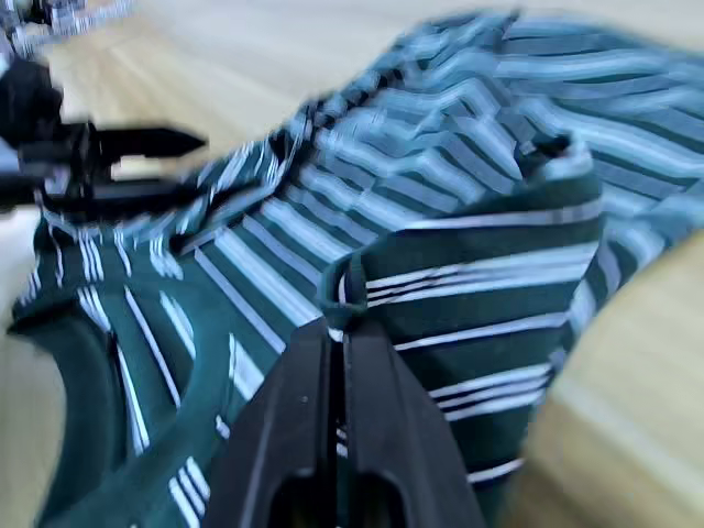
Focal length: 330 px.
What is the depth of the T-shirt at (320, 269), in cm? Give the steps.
Real size ≈ 37.7 cm
Opposite edges: (32, 275), (648, 263)
Size in pixels = sqrt((648 - 32)^2 + (275 - 263)^2) = 616 px
Depth = focal length * real size / size in pixels = 330 * 37.7 / 616 = 20.2 cm
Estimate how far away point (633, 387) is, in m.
0.119
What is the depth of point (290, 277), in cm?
17.5
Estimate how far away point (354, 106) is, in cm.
26.6
